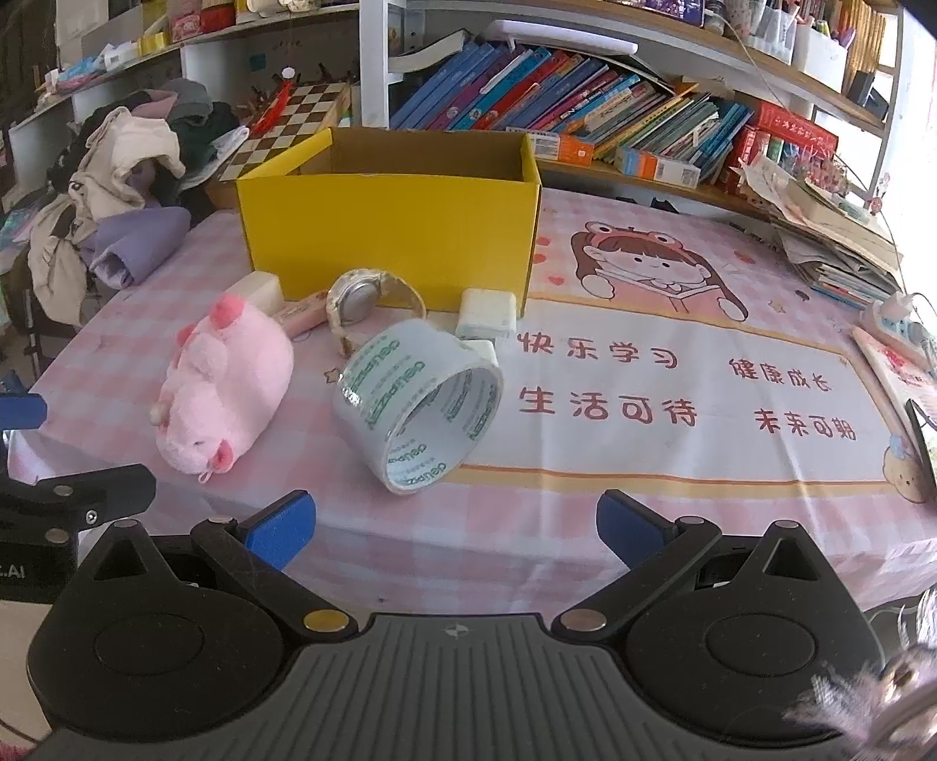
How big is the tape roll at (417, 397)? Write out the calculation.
Physical span ≈ 7.0 cm
Edges: (362, 453), (468, 347)
Span in the image = √((468 - 362)² + (453 - 347)²) = 150 px
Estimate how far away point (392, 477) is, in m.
0.228
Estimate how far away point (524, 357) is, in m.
0.327
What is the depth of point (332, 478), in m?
0.244
